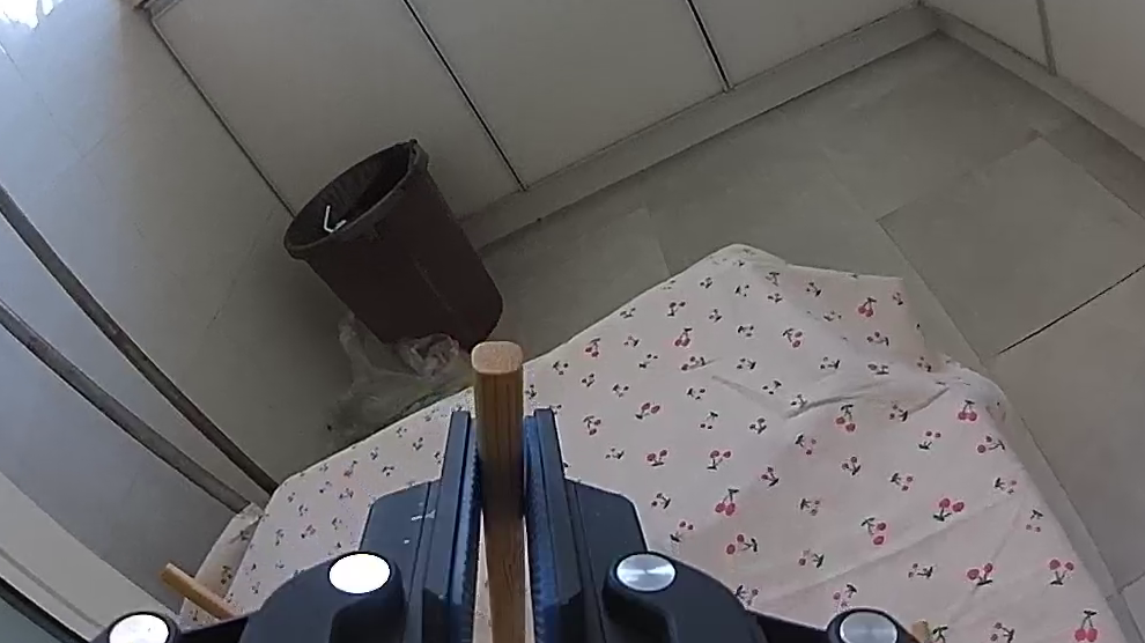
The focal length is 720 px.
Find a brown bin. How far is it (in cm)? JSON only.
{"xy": [378, 234], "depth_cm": 97.2}
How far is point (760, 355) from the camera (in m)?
0.445
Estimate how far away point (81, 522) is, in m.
0.589
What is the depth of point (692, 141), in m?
1.209
